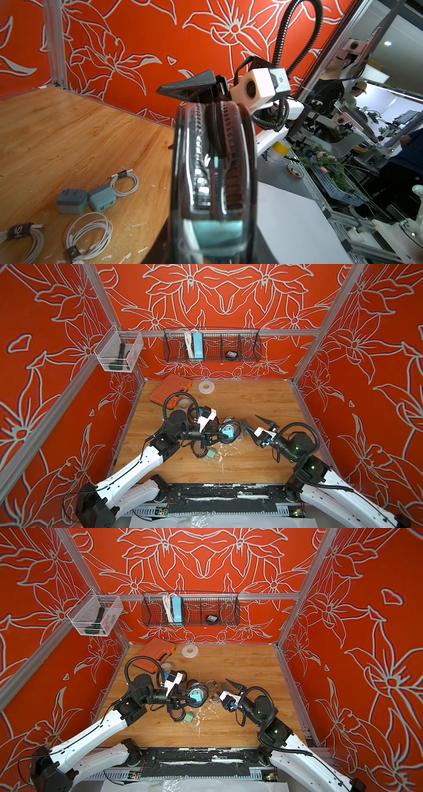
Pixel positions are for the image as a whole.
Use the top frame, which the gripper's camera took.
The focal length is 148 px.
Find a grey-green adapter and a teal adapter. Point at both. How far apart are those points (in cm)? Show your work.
Grey-green adapter: pixel (71, 201), depth ≈ 29.3 cm
Teal adapter: pixel (102, 201), depth ≈ 32.9 cm
Difference across the image ≈ 3.8 cm
Depth difference = 32.9 − 29.3 = 3.6 cm
Straight-line distance = √(difference across the image² + depth difference²) = √(3.8² + 3.6²) = 5.2 cm
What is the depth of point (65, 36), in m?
0.592
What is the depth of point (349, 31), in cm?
55.6
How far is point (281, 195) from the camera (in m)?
0.610
